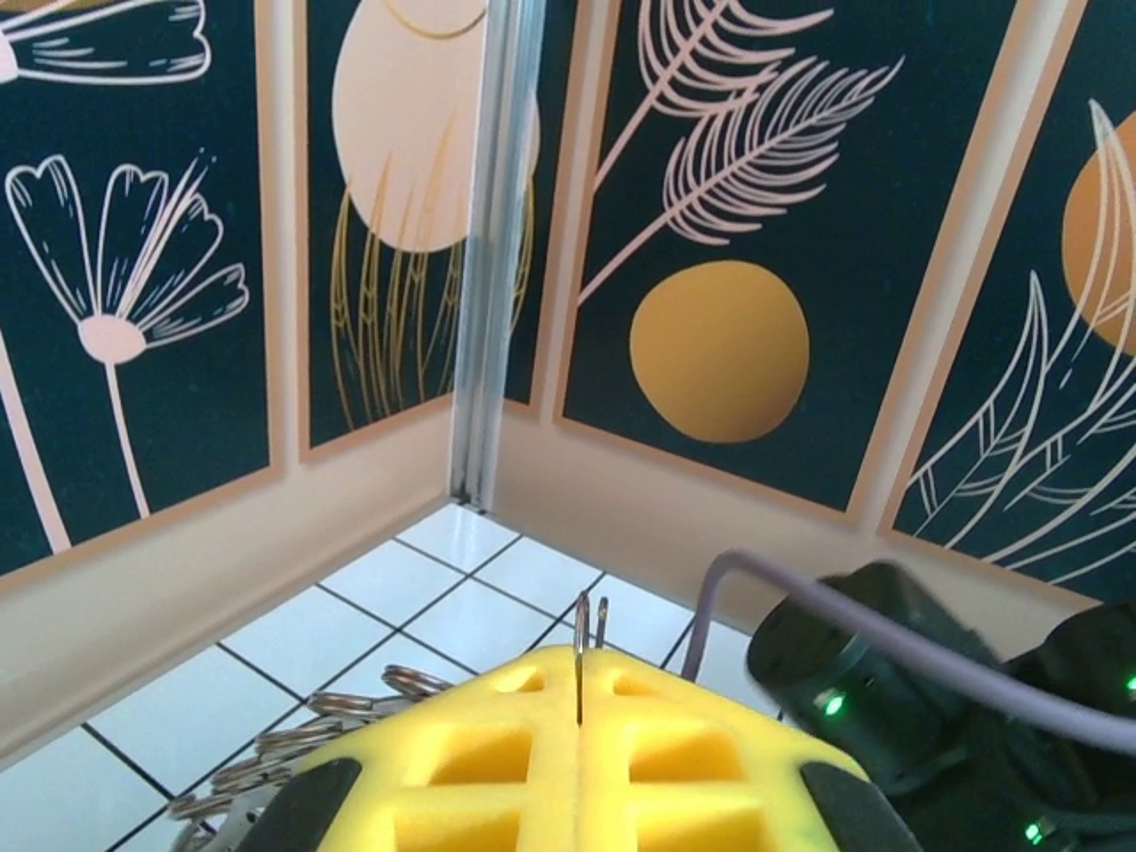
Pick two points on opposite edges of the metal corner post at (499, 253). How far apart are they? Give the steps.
Actual span ≈ 5.4 cm
Edge pixels: (467, 250), (518, 255)
Apparent span = √((518 − 467)² + (255 − 250)²) = 51 px
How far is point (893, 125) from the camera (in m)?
0.547
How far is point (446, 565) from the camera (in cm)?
68.4
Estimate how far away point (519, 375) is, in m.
0.794
